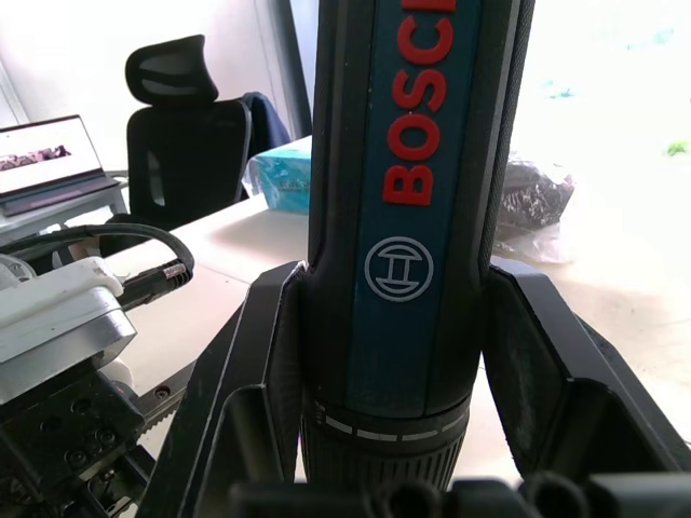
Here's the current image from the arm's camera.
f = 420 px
In this photo, of point x=516, y=244 and point x=385, y=135, the more distant one is point x=516, y=244.
In the depth comparison of point x=677, y=396 and point x=422, y=228, the closer one is point x=422, y=228.
The camera is separated from point x=452, y=414 by 8.3 cm.
The camera depth at point x=333, y=203 is 7.2 cm.
Looking through the camera, point x=489, y=169 is about 6.7 cm away.
